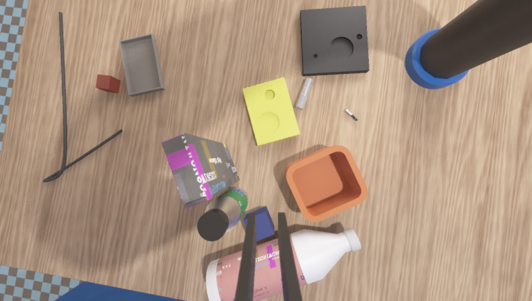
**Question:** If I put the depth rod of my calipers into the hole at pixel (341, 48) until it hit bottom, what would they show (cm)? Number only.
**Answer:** 0.4

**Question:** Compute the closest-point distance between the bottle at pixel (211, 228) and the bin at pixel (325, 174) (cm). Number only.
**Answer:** 6.8

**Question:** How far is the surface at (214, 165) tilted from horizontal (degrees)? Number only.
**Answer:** 90

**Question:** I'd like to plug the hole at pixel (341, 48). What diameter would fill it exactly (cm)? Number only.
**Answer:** 3.8

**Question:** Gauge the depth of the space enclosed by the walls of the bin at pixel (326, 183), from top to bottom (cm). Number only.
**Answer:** 4.5

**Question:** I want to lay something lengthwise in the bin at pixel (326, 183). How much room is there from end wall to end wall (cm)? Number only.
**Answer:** 7.9

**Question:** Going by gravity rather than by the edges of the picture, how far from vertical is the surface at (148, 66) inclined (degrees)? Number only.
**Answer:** 90

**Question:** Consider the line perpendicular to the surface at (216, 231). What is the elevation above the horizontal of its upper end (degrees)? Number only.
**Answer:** 90

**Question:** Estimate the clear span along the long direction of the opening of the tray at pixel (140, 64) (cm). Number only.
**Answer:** 9.1

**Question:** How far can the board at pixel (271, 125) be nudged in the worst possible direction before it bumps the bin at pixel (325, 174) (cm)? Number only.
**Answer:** 3.6

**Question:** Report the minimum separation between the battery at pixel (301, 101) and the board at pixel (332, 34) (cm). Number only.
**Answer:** 0.6

